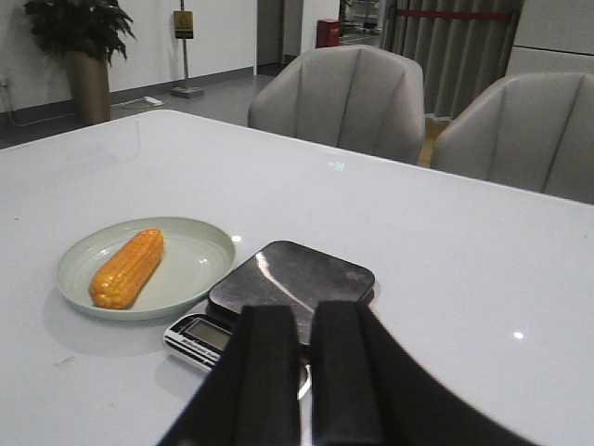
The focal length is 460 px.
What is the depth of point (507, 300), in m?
0.529
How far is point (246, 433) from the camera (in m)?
0.070
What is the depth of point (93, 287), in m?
0.454
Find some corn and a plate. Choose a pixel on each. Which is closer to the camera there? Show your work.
Corn: pixel (122, 276), depth: about 46.6 cm
Plate: pixel (199, 255), depth: about 57.1 cm
Depths: 46.6 < 57.1
Answer: corn
